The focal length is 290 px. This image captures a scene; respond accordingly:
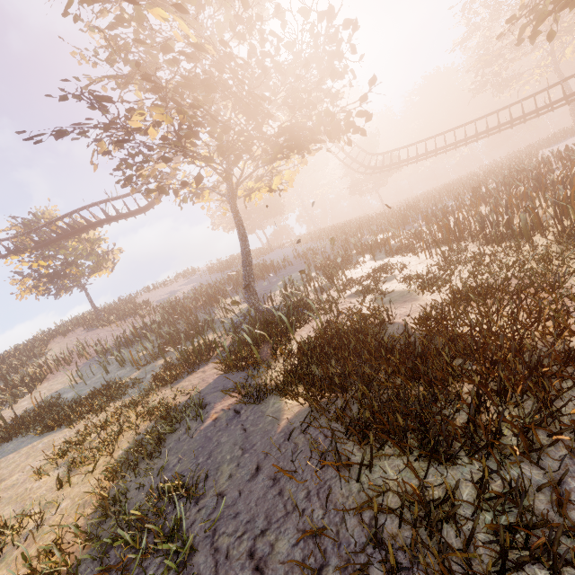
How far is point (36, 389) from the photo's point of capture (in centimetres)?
1652

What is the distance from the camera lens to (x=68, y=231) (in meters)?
24.4

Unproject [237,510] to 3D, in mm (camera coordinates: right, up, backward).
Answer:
(-653, -2923, -3764)

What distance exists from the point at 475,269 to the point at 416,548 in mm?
7541

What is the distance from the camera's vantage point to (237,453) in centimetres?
492

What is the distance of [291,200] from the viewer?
59.6 metres

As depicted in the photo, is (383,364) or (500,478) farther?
(383,364)

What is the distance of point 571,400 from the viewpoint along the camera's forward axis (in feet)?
10.9

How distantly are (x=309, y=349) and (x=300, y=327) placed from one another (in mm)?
2295

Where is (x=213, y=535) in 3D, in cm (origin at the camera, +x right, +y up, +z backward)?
(-91, -306, -355)

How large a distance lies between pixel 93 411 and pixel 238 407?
6.42 metres

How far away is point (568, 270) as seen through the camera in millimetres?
6137

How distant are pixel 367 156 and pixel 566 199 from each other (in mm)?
34857

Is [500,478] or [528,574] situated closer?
[528,574]

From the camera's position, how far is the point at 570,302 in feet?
17.7

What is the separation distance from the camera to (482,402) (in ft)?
12.3

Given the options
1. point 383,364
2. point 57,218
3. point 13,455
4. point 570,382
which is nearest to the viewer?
point 570,382

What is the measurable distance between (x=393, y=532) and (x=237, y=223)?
11932 mm

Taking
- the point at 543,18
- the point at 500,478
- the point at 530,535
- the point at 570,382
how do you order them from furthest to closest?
the point at 543,18
the point at 570,382
the point at 500,478
the point at 530,535

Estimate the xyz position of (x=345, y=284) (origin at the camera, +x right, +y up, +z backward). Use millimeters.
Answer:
(2557, 139, -12688)

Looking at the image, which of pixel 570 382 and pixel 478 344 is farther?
pixel 478 344

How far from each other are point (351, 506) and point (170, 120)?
36.1 feet

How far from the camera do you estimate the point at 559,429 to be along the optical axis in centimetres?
310
